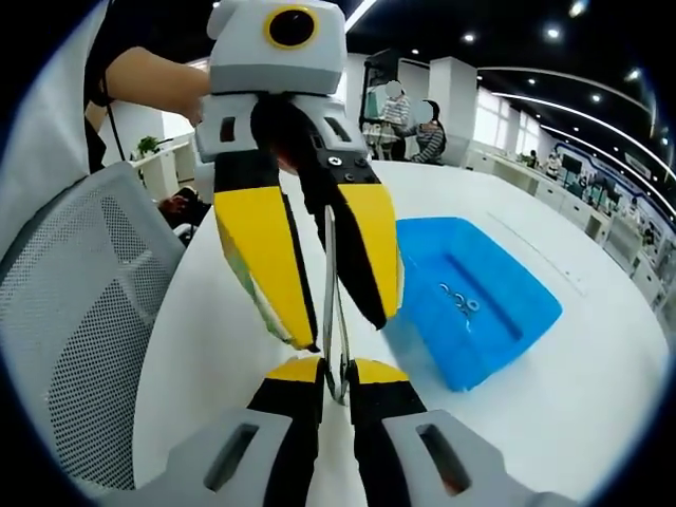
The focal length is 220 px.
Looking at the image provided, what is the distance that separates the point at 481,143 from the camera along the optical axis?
3812 millimetres

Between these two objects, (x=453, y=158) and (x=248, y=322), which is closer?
(x=248, y=322)

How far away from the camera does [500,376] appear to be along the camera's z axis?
127mm

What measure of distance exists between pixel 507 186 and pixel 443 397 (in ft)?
3.322

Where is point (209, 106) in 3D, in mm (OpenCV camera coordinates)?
(-65, -76, 78)

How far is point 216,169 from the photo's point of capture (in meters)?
0.067

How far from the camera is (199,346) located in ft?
0.471

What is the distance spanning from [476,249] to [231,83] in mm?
269

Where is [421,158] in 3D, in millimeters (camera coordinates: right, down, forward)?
(800, -957, 1898)

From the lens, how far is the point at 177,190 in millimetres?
2630

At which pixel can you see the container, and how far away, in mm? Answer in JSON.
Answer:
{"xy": [507, 318], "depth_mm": 173}

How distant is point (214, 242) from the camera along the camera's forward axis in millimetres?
267

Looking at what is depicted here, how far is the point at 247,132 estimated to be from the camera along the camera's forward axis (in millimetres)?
77

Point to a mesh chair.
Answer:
(73,306)

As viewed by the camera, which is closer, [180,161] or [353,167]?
[353,167]

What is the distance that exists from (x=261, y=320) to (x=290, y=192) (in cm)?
31.3

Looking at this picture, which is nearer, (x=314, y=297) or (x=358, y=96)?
(x=314, y=297)

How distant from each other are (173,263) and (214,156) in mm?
249

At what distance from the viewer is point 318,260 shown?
0.246 metres
